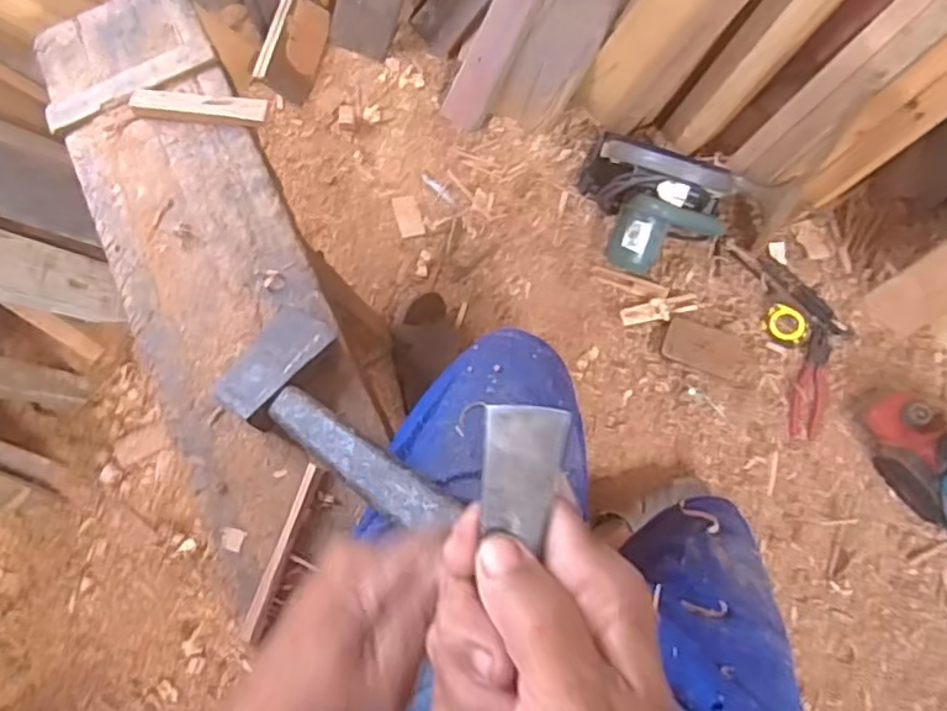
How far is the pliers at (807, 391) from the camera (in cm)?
120.8
